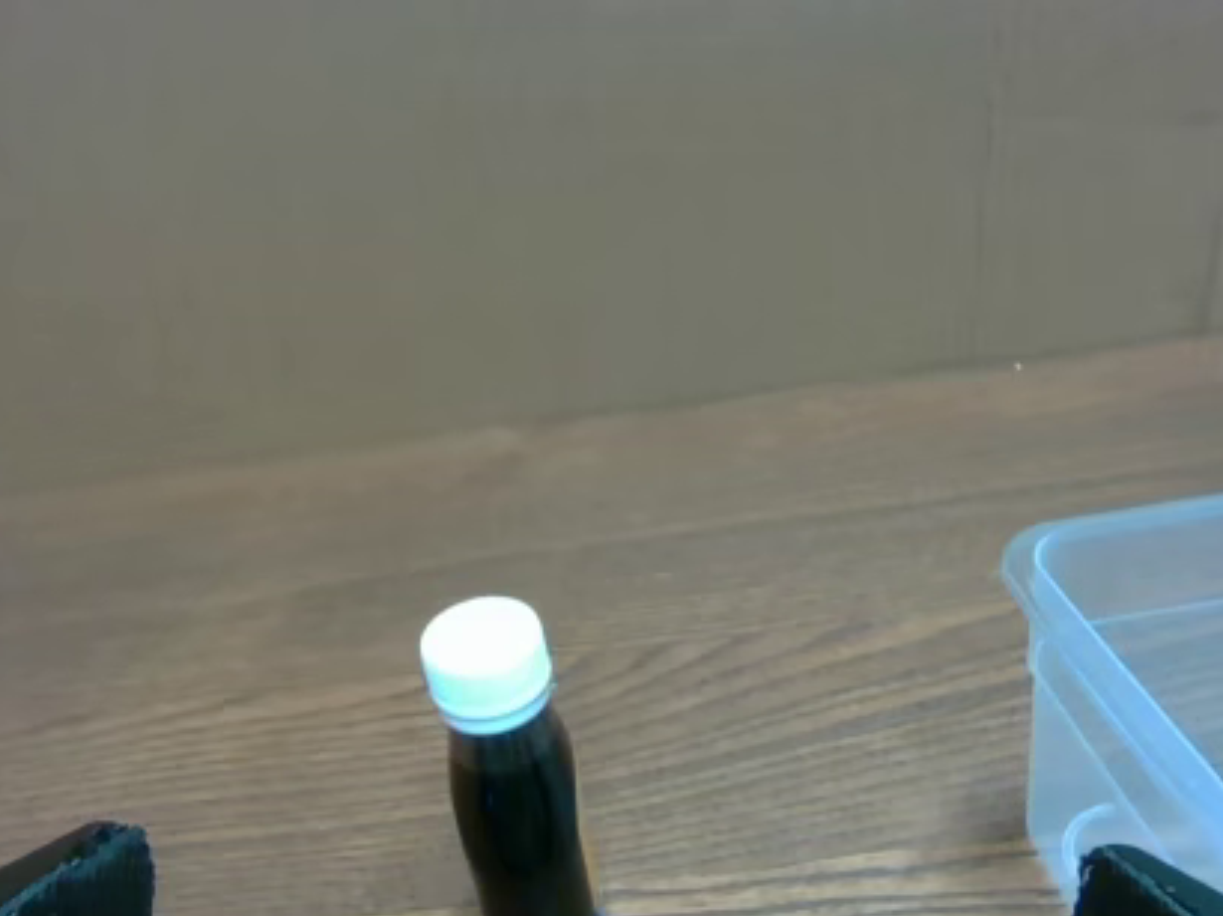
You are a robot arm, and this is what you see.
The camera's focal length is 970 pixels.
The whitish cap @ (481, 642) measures 2.9 centimetres across.
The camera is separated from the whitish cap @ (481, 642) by 23.1 centimetres.
